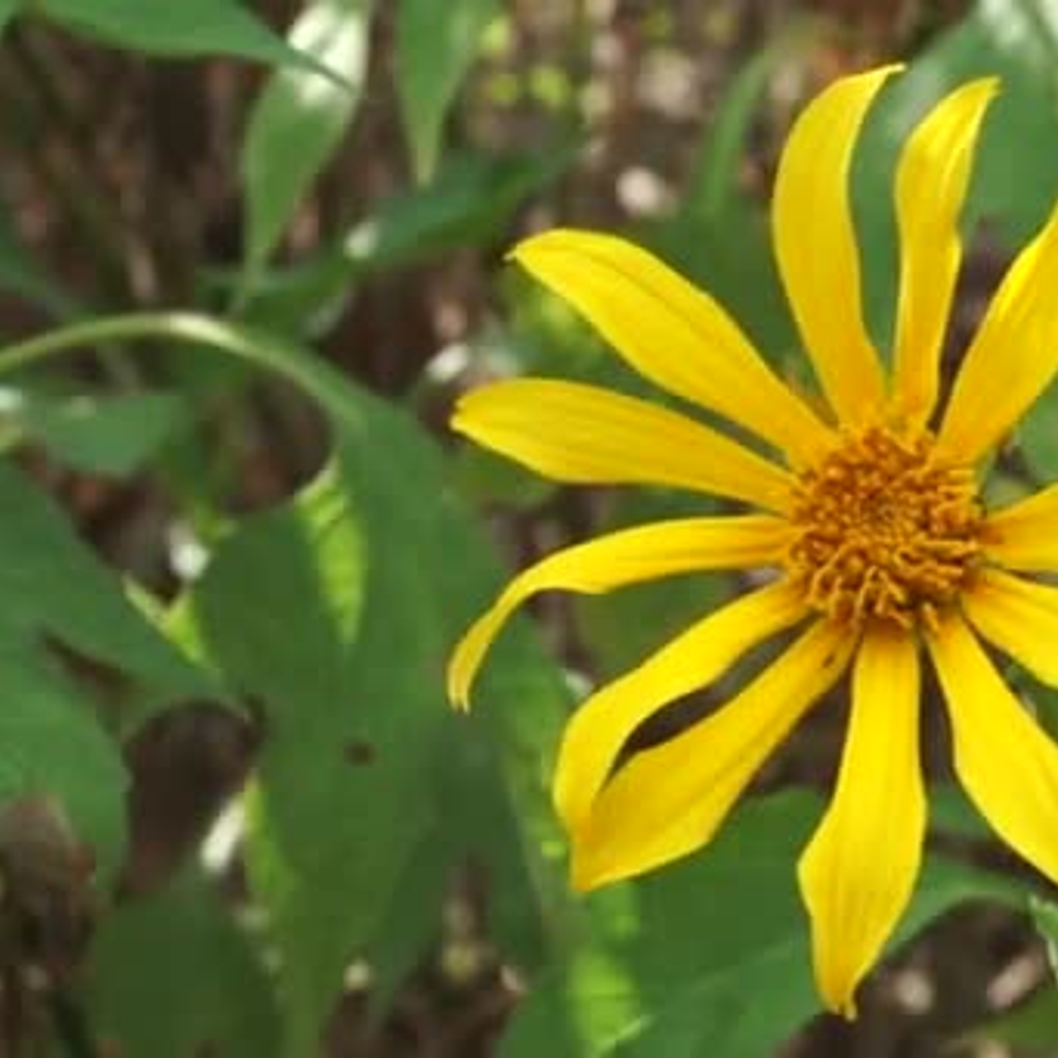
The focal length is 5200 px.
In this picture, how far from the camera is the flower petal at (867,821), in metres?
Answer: Roughly 0.550 m from the viewpoint.
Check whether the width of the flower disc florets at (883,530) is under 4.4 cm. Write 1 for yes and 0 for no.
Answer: 1
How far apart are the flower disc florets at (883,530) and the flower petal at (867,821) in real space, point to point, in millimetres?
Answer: approx 42 mm
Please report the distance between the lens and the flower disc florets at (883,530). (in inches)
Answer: 22.8 in from the camera.
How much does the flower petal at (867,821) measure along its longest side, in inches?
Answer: 1.6 in.
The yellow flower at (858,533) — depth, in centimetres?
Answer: It's 58.1 cm away.
